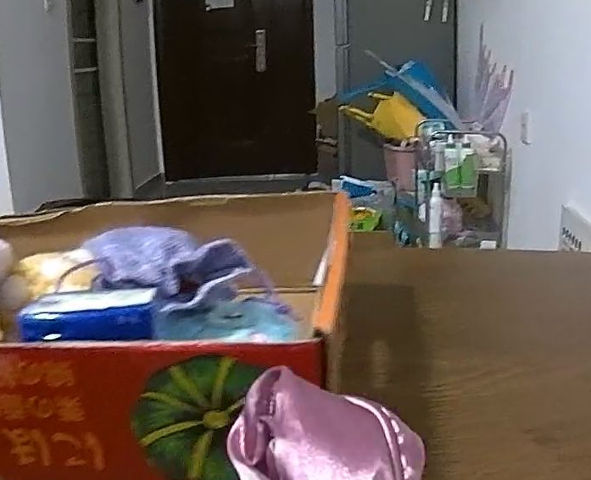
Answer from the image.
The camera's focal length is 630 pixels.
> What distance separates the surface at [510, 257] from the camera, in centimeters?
about 50.3 centimeters
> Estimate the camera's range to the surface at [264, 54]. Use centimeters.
about 463.7 centimeters
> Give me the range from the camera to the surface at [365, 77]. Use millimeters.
about 2858 millimeters
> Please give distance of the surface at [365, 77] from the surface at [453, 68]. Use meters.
about 0.417 meters
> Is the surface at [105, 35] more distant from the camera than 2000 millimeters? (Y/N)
Y
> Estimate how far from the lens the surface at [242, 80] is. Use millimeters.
about 4702 millimeters
